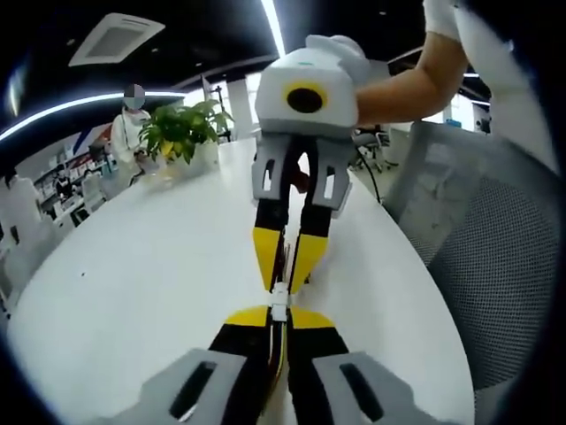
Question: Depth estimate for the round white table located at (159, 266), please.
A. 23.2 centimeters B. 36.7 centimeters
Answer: A

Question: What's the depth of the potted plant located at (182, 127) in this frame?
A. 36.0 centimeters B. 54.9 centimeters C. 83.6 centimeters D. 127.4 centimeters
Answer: B

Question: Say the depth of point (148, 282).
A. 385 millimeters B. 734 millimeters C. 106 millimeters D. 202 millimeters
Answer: D

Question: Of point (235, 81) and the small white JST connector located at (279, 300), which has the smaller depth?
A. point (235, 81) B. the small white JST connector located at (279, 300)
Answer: B

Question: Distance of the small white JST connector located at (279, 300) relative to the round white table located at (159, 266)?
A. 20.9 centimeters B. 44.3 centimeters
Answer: A

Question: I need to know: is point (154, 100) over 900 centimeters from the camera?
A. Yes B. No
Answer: B

